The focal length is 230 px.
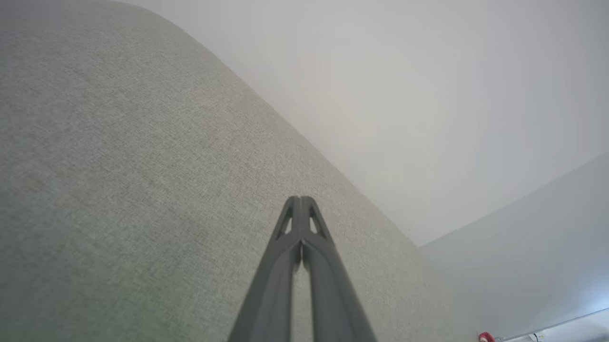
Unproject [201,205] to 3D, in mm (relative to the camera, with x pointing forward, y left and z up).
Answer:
(192, 87, -21)

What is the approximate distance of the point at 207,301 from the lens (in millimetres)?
156

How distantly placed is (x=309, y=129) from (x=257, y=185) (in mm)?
438

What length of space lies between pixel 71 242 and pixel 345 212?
0.305 metres

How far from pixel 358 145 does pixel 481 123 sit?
322 millimetres

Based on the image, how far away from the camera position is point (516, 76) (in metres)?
0.530

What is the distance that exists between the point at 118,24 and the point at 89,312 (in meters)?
0.330

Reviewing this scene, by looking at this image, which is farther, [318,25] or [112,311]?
[318,25]

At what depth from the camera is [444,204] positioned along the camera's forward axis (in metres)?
0.739

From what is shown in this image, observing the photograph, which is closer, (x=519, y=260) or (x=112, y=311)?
(x=112, y=311)

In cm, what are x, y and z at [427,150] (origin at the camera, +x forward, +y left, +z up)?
(65.3, -34.4, 8.5)

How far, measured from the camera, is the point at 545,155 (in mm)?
621

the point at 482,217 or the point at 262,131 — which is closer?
the point at 262,131

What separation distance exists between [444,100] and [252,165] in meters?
0.547

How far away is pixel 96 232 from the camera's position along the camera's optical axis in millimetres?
135

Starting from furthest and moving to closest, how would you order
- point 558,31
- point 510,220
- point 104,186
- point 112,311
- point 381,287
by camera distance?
1. point 510,220
2. point 558,31
3. point 381,287
4. point 104,186
5. point 112,311

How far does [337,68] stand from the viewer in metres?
0.568

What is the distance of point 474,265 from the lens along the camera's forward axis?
86.7 cm

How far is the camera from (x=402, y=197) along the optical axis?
744mm

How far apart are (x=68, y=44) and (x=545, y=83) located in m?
0.869

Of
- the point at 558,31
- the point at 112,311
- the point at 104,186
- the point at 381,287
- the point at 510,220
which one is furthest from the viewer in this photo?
the point at 510,220

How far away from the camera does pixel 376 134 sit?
0.644 metres

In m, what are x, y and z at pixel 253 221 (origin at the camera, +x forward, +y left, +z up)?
(0.219, 0.050, -0.039)
